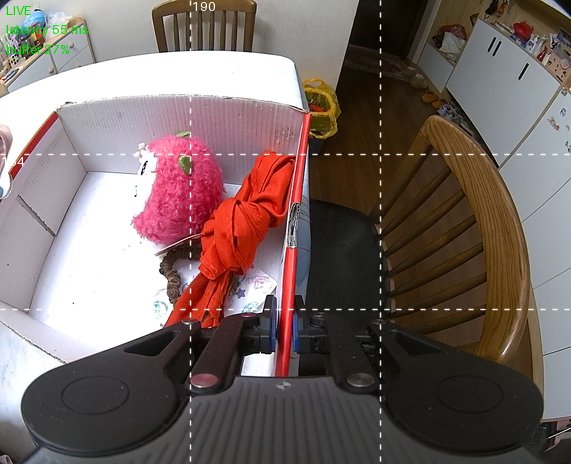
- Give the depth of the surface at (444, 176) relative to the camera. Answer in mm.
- 417 millimeters
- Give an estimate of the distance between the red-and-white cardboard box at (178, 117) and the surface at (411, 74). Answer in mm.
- 2253 millimeters
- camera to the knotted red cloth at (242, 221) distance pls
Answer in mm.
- 187 millimeters
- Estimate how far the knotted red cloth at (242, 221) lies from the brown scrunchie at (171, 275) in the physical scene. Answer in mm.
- 87 millimeters
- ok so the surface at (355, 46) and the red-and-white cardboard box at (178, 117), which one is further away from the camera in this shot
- The surface at (355, 46)
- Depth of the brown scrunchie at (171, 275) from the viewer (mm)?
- 216 millimeters
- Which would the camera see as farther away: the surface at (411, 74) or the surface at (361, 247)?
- The surface at (411, 74)
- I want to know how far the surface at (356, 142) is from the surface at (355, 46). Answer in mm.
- 1323 millimeters
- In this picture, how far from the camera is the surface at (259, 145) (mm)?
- 216 millimeters
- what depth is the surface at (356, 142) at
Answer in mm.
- 1288 millimeters
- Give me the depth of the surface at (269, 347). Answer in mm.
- 92 millimeters
